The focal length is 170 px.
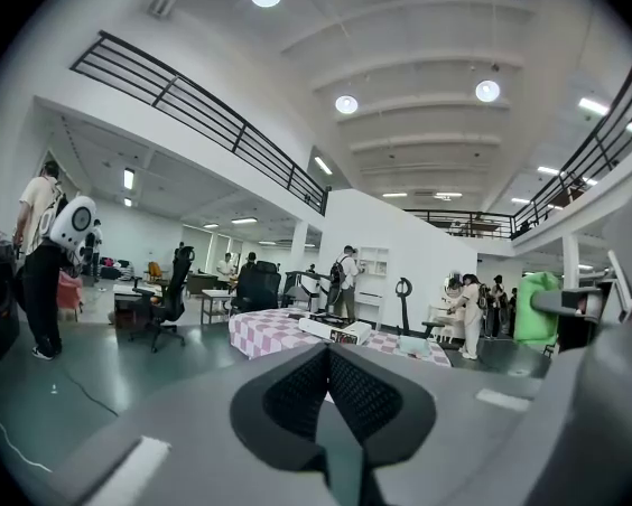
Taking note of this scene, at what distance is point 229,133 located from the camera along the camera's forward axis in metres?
2.558

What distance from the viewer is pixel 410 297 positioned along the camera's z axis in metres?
3.363

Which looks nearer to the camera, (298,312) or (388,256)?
(298,312)

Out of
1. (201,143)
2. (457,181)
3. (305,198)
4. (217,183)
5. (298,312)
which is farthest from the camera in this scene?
(457,181)

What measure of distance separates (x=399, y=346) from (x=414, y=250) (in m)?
3.324

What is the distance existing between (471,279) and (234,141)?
507.9 cm

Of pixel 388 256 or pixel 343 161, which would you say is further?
pixel 343 161

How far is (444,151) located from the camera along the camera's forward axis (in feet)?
15.385

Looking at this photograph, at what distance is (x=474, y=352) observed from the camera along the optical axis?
1945 mm

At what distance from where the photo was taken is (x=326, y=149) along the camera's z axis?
195.40 inches

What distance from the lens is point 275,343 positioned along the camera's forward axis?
761 mm

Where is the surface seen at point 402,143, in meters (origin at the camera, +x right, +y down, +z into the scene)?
(3.019, -3.964, 5.046)

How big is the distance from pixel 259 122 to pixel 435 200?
7902mm

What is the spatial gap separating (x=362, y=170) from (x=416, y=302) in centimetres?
613.8

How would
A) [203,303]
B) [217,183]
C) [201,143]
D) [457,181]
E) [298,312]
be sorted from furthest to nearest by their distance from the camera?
[457,181] > [217,183] > [203,303] > [201,143] > [298,312]

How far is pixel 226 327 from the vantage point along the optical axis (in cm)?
245.5

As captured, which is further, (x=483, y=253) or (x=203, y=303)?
(x=483, y=253)

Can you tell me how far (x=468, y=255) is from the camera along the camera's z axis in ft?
9.540

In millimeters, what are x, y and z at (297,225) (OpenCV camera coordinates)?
(-475, -705, 4305)

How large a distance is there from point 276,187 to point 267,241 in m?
3.817

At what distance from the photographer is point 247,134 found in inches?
108.04

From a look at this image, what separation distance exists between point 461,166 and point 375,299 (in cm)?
626.7

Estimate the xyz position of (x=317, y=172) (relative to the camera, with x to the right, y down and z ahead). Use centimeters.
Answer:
(3.5, -280.3, 563.8)
